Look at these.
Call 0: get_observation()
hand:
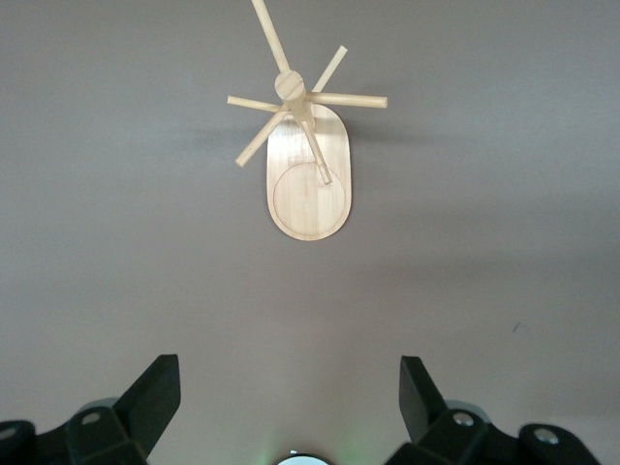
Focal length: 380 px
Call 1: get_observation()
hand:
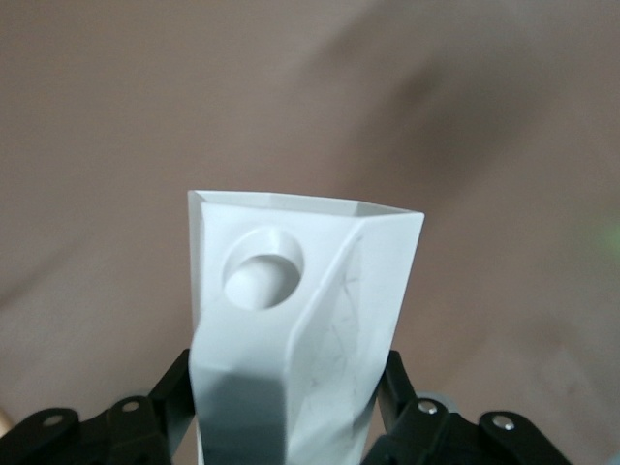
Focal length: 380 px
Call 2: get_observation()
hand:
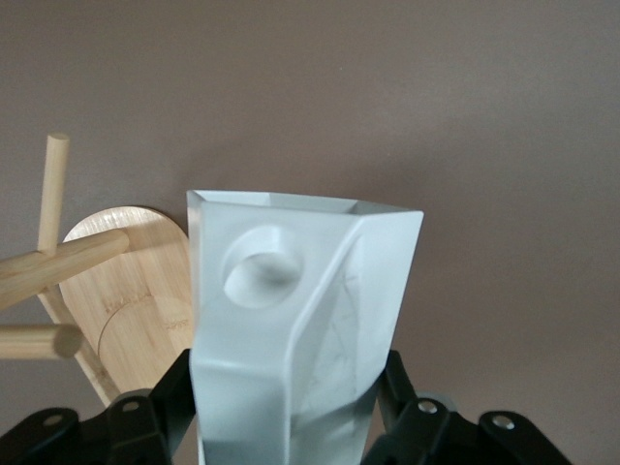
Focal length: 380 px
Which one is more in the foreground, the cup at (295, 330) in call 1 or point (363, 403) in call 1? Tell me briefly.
The cup at (295, 330) in call 1, I think.
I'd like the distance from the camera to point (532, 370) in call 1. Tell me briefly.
59.0 centimeters or so.
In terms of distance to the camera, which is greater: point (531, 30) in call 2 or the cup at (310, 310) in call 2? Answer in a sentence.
The more distant is point (531, 30) in call 2.
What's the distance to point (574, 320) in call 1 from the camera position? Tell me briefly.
Somewhere near 60.1 centimeters.
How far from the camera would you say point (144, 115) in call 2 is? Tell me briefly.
35.9 centimeters or so.
